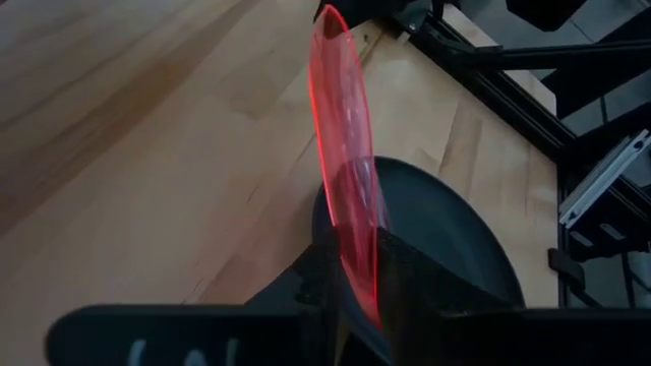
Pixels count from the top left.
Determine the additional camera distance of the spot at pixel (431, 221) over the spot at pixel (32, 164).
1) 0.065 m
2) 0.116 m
2) 0.116 m
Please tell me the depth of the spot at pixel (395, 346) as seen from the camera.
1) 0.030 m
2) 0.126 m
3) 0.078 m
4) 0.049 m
3) 0.078 m
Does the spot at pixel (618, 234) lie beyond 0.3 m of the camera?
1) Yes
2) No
1) Yes
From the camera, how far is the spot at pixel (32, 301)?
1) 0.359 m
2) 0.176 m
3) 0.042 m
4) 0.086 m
2) 0.176 m
